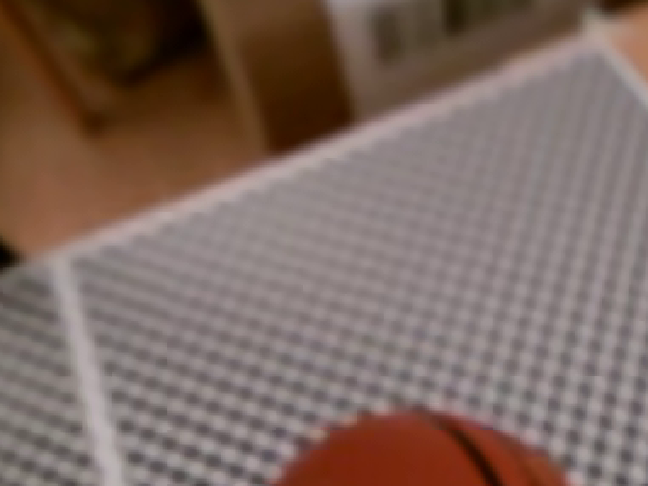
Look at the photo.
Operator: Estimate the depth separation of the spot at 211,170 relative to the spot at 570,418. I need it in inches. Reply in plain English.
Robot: In this image, the spot at 211,170 is behind the spot at 570,418 by roughly 27.8 inches.
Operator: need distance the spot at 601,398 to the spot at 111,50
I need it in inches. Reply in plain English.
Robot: The spot at 601,398 and the spot at 111,50 sit about 35.4 inches from each other.
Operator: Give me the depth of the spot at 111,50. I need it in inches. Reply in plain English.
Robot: Relative to the camera, the spot at 111,50 sits at a depth of 36.6 inches.
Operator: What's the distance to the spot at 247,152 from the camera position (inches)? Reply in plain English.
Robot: The distance from the camera to the spot at 247,152 is 35.9 inches.
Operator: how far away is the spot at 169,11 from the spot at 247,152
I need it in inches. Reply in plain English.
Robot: The actual distance between the spot at 247,152 and the spot at 169,11 is close to 9.4 inches.
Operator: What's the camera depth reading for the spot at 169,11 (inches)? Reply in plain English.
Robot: The spot at 169,11 has a depth from the camera of 37.3 inches.
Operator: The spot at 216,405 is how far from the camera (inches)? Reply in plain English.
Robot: The spot at 216,405 sits 8.8 inches from the camera.
